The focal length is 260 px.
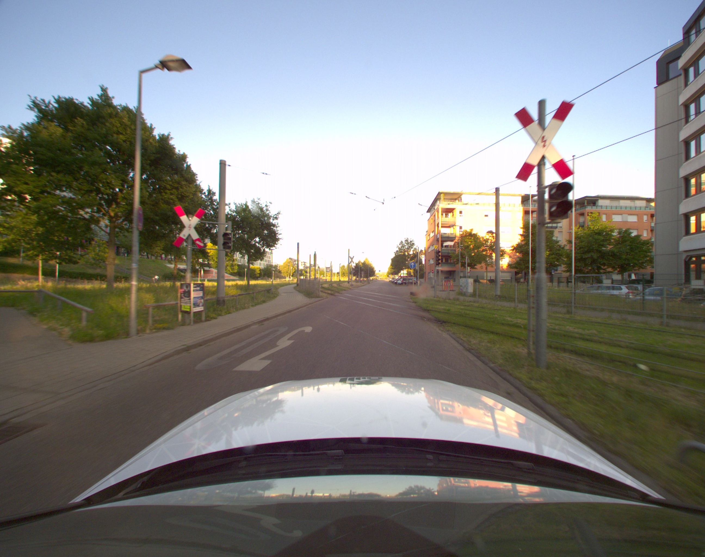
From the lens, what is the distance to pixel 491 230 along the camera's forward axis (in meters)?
17.1

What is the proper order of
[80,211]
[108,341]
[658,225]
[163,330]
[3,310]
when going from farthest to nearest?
[658,225], [80,211], [3,310], [163,330], [108,341]

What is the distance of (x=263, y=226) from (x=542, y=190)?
30.0 m

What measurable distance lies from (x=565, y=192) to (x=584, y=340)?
13.2ft

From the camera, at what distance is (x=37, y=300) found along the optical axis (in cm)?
939

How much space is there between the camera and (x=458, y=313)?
10.8 metres

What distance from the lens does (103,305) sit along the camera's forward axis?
9603 mm

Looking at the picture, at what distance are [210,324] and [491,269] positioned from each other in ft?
164

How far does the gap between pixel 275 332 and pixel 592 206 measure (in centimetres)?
6577

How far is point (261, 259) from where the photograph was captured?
33.6 meters

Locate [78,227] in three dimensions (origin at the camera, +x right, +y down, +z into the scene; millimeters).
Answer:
(-15681, -2754, 14844)

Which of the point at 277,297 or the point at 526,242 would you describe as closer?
the point at 277,297

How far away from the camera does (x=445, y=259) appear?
166 ft

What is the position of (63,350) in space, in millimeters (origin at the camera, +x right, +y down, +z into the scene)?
(-5744, 1410, 5155)

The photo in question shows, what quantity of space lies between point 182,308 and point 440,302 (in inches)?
513

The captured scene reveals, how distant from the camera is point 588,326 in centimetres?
790

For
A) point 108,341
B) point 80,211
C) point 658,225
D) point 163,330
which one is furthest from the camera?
point 658,225

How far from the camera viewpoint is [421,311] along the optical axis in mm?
11883

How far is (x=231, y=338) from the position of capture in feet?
22.6

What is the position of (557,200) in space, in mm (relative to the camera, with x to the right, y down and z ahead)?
(3071, -1156, 4059)

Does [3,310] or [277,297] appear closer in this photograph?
[3,310]

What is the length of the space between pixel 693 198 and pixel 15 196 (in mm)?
44458

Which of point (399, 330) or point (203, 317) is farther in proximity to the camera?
point (203, 317)
